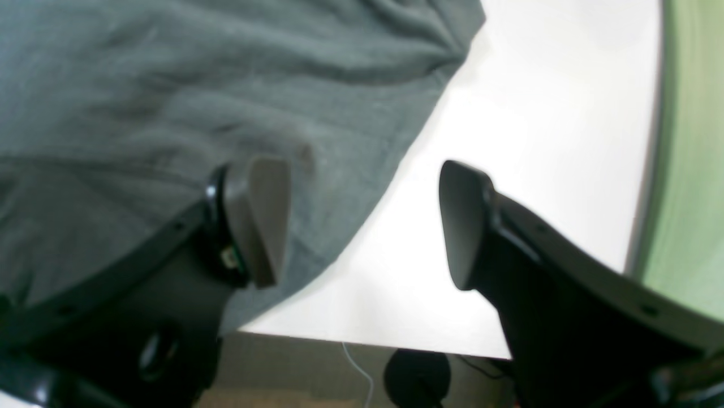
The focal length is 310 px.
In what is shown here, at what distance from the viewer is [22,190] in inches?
5.63

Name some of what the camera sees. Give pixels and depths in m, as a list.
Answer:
- grey cloth [197,102]: 0.158 m

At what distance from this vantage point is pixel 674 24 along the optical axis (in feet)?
0.75

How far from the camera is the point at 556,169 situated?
0.685 ft

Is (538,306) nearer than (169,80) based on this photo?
Yes

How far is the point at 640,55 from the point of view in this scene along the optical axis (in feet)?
0.73

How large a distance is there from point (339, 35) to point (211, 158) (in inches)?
3.79

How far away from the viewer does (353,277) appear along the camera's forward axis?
18.0 centimetres

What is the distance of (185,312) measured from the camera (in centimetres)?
7.1

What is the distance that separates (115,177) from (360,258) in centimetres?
13.1

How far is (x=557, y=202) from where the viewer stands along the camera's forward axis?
0.689 ft

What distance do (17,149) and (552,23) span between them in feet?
1.01

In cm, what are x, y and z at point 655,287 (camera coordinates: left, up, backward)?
(-21.8, -6.2, -22.9)

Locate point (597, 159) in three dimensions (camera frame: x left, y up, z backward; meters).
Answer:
(-0.165, 0.032, -0.216)

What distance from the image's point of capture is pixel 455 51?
18.2cm

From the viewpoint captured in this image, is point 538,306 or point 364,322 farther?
point 364,322

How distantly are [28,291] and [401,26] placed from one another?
233mm
